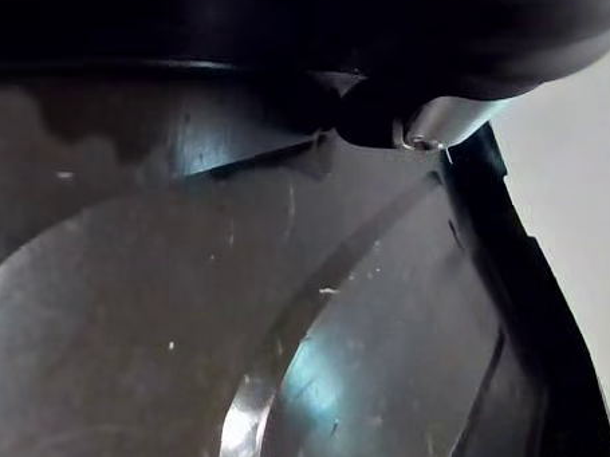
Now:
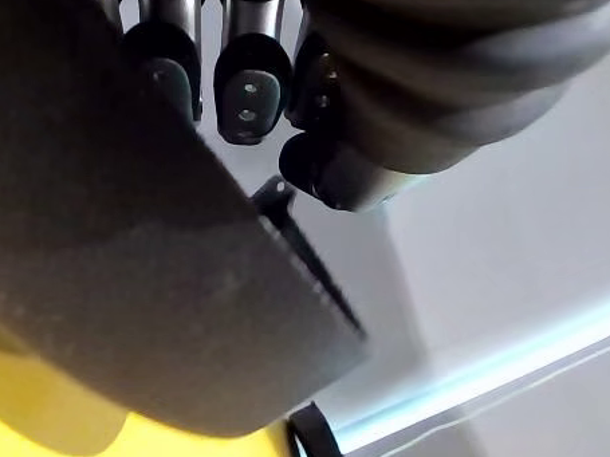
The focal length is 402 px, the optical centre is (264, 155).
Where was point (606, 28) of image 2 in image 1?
moved
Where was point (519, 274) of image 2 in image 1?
out of view
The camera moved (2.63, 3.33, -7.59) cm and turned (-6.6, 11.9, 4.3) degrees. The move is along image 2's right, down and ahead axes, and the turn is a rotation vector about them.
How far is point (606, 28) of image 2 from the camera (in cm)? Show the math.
Match in image 1: it moved, so can't triangulate
Depth by eye ≈ 5.4 cm
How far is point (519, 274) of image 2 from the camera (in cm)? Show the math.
Match in image 1: out of view, so can't triangulate
Depth by eye ≈ 70.4 cm
